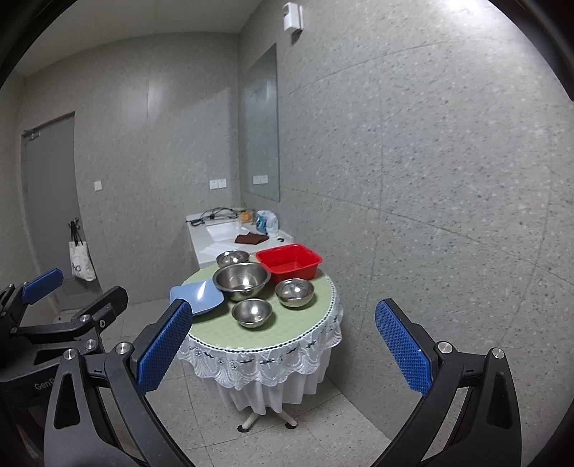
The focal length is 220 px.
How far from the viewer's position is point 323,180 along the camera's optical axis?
1027mm

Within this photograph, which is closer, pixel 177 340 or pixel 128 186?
pixel 177 340

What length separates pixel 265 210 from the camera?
174.8cm

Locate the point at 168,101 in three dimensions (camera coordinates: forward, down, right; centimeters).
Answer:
(162.0, -131.3, -109.6)

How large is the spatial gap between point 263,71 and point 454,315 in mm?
1854

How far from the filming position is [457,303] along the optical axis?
504mm

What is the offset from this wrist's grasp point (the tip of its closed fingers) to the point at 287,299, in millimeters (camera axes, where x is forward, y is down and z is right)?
(522, 147, 13)

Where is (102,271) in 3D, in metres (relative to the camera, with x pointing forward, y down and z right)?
(1.749, 0.351, -1.914)

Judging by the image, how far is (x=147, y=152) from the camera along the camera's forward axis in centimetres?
169.3

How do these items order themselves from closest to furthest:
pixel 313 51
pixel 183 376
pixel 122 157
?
1. pixel 313 51
2. pixel 183 376
3. pixel 122 157

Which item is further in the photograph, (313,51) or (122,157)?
(122,157)

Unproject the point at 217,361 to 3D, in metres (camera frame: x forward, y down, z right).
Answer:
(0.532, 0.344, -0.182)

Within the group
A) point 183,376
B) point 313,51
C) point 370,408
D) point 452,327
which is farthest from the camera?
point 183,376

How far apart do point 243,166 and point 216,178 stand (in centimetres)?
29.9

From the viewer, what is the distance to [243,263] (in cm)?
82.5

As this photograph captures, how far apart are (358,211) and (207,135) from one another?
5.728 feet

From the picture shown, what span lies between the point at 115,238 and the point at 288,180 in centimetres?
180.3

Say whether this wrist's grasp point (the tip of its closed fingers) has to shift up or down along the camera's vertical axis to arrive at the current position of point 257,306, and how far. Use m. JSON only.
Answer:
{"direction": "down", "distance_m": 0.168}

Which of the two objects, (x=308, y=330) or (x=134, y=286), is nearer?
(x=308, y=330)

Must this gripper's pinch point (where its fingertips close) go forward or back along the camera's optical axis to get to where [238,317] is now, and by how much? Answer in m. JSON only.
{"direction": "forward", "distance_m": 0.465}

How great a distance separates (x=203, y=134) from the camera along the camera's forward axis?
6.245 ft

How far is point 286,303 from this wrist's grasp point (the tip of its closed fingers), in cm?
55.1

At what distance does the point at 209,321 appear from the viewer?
62.0 cm

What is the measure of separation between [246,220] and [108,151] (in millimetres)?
1562

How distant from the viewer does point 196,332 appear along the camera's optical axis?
0.570m

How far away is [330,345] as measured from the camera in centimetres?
67.0

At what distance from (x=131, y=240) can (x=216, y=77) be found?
1864 mm
